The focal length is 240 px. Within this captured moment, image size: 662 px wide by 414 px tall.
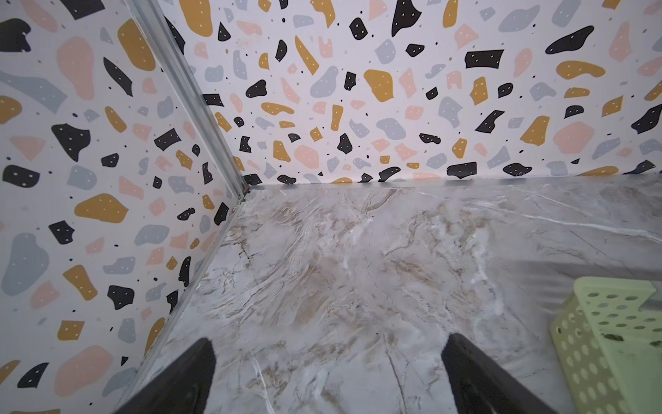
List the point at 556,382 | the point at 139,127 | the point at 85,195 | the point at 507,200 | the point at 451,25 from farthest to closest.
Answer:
1. the point at 507,200
2. the point at 139,127
3. the point at 451,25
4. the point at 85,195
5. the point at 556,382

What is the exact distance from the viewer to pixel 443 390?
257 mm

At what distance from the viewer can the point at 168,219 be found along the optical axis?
433mm

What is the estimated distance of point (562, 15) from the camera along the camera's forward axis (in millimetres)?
329

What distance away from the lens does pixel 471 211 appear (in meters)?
0.417

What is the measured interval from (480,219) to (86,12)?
0.644 meters

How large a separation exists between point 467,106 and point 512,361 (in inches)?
14.49

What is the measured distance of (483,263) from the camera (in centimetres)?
34.8

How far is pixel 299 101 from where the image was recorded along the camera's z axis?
18.06 inches

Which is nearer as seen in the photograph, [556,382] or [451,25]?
[556,382]

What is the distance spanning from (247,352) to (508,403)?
33.4cm

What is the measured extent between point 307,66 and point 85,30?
0.997 ft

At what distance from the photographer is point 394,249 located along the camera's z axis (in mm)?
391

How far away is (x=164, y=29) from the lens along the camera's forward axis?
40.2 cm

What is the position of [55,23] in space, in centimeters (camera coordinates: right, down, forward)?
(-33.6, -20.9, 29.0)

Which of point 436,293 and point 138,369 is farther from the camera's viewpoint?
point 138,369

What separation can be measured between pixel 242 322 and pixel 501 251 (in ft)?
1.314

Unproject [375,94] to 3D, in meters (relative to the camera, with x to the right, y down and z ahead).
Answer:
(0.080, -0.190, 0.432)

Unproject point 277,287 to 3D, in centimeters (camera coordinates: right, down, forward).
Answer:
(-8.6, 12.2, 38.1)

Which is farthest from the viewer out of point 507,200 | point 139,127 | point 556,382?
point 507,200

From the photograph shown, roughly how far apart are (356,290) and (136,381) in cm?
33.8

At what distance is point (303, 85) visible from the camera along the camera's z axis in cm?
43.8

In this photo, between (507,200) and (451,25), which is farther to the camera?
(507,200)
